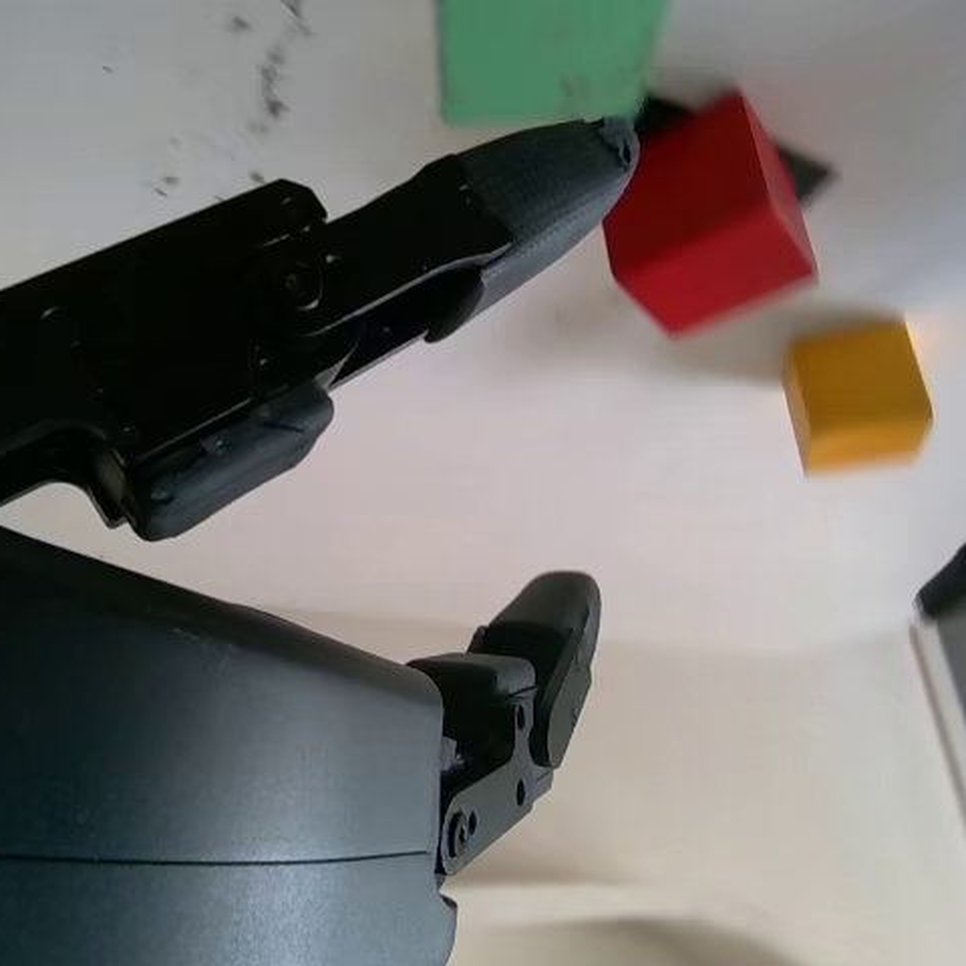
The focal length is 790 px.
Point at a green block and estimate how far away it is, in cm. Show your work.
Position in the image: (548, 57)
Opposite edges: (439, 64), (651, 64)
Size in pixels = 651 - 439 = 212 px
Actual size ~ 4.8 cm
Depth = focal length * actual size / size in pixels = 790 * 4.8 / 212 = 17.9 cm
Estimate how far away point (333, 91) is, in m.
0.239
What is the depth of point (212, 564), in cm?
62.5
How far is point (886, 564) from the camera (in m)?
0.635
